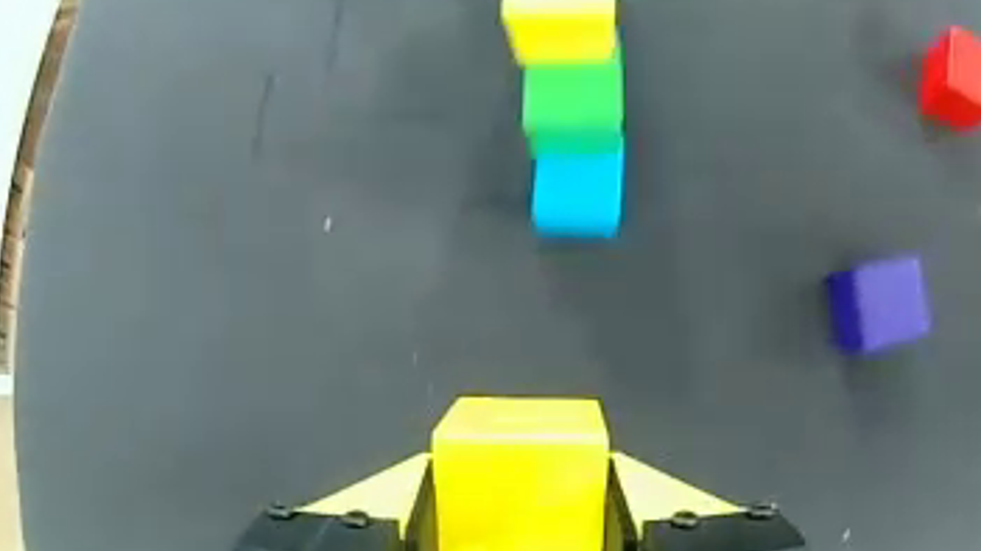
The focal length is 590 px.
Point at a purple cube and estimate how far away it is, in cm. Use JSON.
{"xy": [873, 297], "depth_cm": 18.2}
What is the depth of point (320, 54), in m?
0.259
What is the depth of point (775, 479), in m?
0.204
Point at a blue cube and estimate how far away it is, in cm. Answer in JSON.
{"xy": [577, 199], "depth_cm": 20.1}
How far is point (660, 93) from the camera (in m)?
0.235
